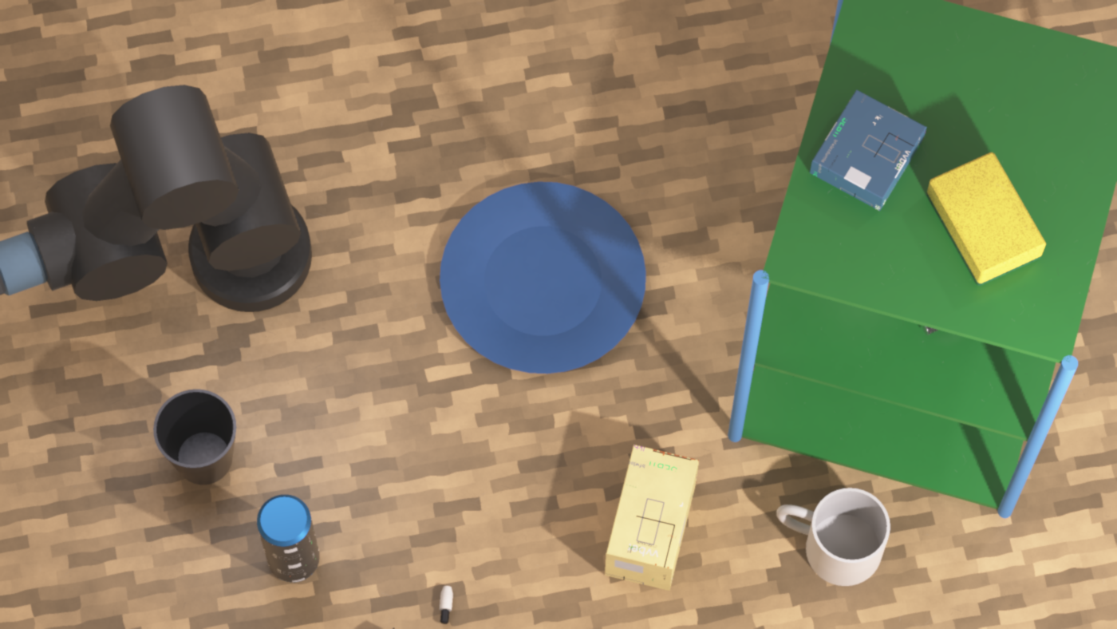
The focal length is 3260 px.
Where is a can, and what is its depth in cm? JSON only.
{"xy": [288, 538], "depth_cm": 316.2}
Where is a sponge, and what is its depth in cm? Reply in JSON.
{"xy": [985, 219], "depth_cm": 291.2}
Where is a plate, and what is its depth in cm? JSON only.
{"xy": [542, 277], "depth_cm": 339.9}
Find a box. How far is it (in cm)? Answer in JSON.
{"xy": [868, 150], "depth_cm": 293.9}
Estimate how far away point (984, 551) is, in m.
3.299
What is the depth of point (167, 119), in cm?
308.6
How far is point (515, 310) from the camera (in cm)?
338.6
